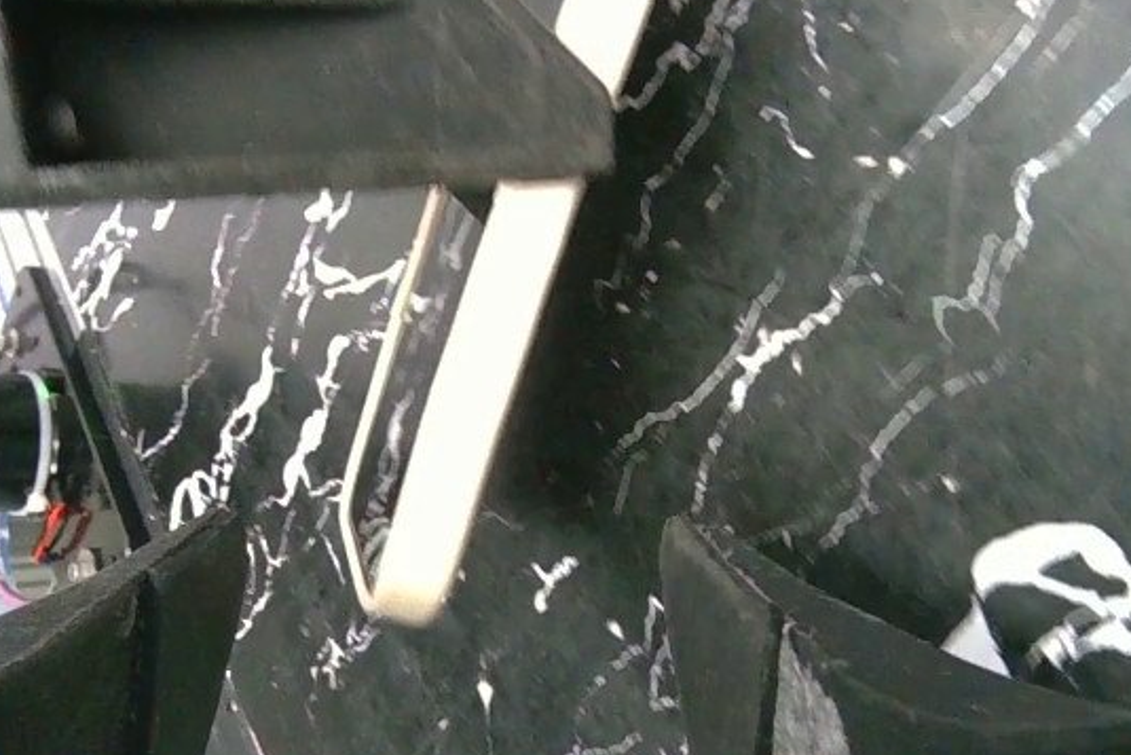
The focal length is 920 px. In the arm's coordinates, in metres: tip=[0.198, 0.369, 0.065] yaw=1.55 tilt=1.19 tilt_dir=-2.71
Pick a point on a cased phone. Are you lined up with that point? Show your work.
Cased phone: pixel (487, 392)
Going straight down, the gripper lands at: (448, 530)
Error right in the picture ≈ 0.015 m
Error up in the picture ≈ 0.020 m
Picture right, in the arm's axes = (cos(yaw), sin(yaw)) = (cos(1.55), sin(1.55)) = (0.021, 1.000)
Picture up, in the arm's axes = (-sin(yaw), cos(yaw)) = (-1.000, 0.021)
Move = error right × picture right + error up × picture up = 0.015 × (0.021, 1.000) + 0.020 × (-1.000, 0.021) = (-0.020, 0.015) m
Goal = tip + move = (0.198, 0.369) + (-0.020, 0.015) = (0.178, 0.384) m
Length of the move = √((-0.020)² + 0.015²) = 0.025 m
Lined up (within 0.02 m)? 0.025 ≥ 0.02, so no
